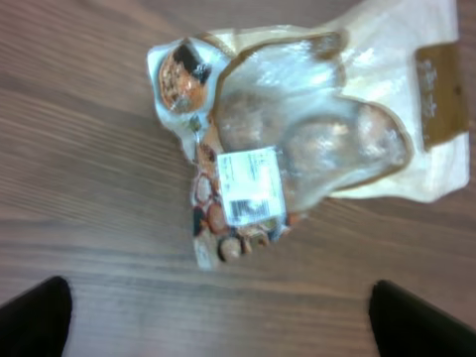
Prompt: Can you tell how far the packet at pixel (313, 114) is from the camera?
Response: 0.207 m.

Prompt: Say whether the arm needs to shift left or right to align with the packet at pixel (313, 114).
Response: Right.

